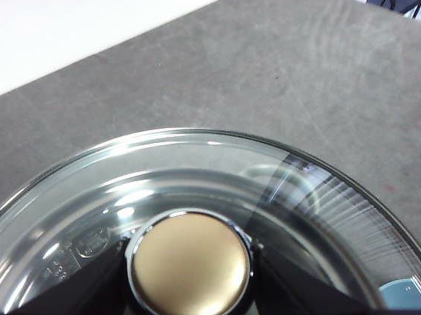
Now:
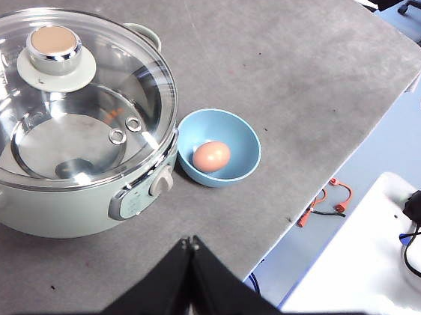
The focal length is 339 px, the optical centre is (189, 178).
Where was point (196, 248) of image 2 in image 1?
on the gripper
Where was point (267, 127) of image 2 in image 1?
out of view
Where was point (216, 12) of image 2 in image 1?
[341, 104]
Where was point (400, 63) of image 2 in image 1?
out of view
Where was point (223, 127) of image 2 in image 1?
out of view
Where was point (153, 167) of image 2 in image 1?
out of view
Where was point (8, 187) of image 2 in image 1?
out of view
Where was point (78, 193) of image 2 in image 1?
out of view
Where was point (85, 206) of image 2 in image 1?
out of view
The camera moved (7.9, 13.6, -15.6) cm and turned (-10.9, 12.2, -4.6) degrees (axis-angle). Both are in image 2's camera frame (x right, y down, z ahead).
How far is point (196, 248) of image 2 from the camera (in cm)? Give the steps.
In image 1: it moves with the camera, so can't triangulate
Depth by eye: about 11.8 cm
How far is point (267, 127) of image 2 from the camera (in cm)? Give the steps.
In image 1: out of view, so can't triangulate
Depth by eye: about 56.8 cm
